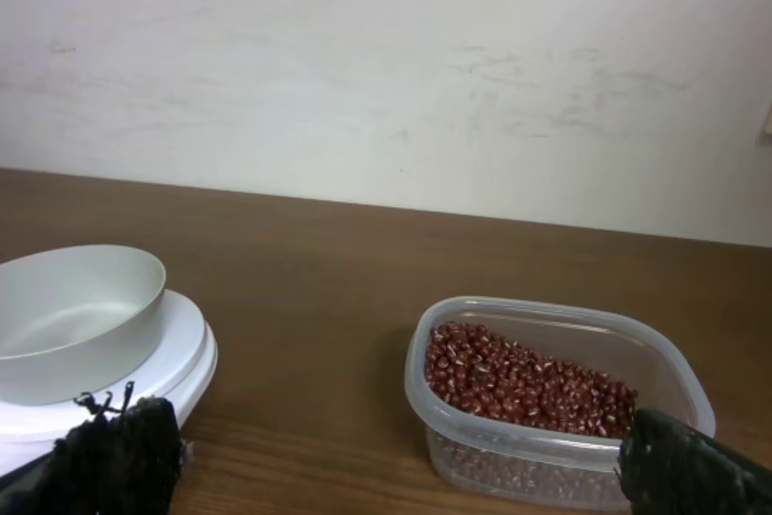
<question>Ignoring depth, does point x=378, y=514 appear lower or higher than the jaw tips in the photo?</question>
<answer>Lower</answer>
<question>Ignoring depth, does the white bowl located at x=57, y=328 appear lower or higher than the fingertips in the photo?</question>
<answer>Higher</answer>
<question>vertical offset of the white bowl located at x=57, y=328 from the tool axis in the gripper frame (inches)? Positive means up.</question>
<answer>-4.1</answer>
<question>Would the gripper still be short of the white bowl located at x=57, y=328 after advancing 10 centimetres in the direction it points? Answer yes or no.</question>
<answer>Yes</answer>
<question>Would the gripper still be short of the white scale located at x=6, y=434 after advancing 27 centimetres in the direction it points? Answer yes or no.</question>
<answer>No</answer>
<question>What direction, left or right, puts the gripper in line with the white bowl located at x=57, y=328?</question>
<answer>left</answer>
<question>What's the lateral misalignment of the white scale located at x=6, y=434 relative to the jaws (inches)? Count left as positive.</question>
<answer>8.6</answer>
